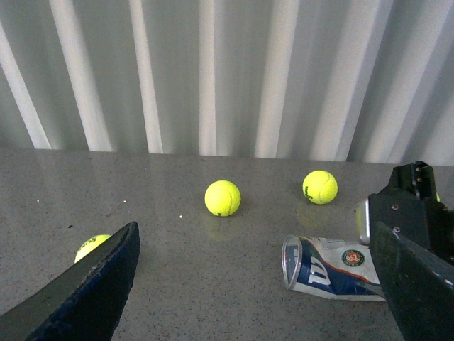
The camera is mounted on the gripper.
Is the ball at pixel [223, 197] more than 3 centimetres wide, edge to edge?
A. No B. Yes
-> B
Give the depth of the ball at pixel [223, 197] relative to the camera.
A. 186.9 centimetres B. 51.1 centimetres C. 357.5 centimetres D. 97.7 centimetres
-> B
